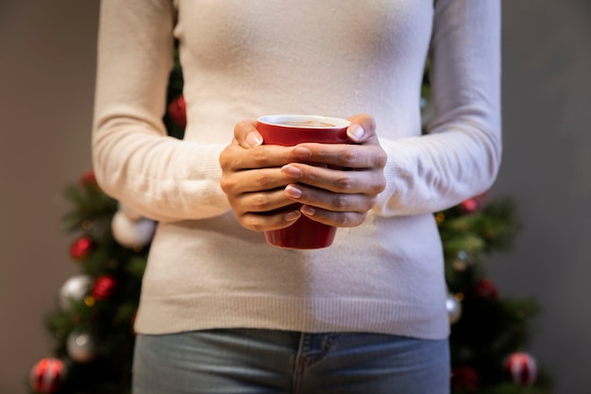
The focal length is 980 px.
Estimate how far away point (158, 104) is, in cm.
103.8
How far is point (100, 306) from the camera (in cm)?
167.1
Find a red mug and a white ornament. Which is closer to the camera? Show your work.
Red mug: at (291, 138), depth ≈ 80.2 cm
White ornament: at (131, 231), depth ≈ 156.3 cm
Depths: 80.2 < 156.3
Closer to the camera: red mug
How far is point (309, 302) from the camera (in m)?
0.921
